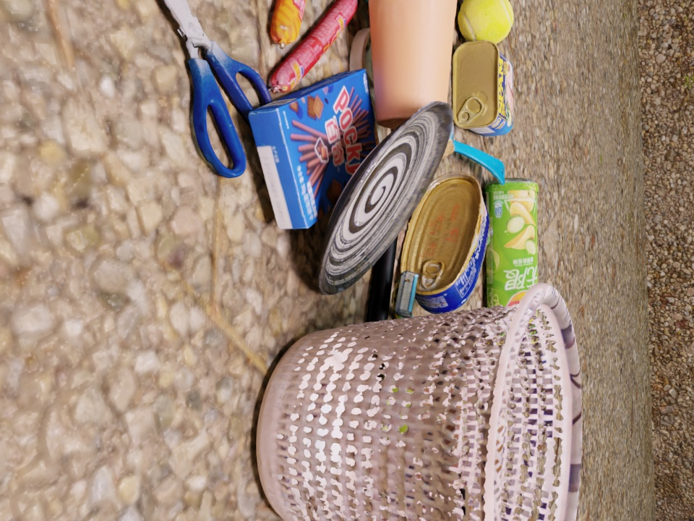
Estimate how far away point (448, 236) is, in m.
0.659
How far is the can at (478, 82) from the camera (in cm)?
81.2
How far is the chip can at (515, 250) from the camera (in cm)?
88.2
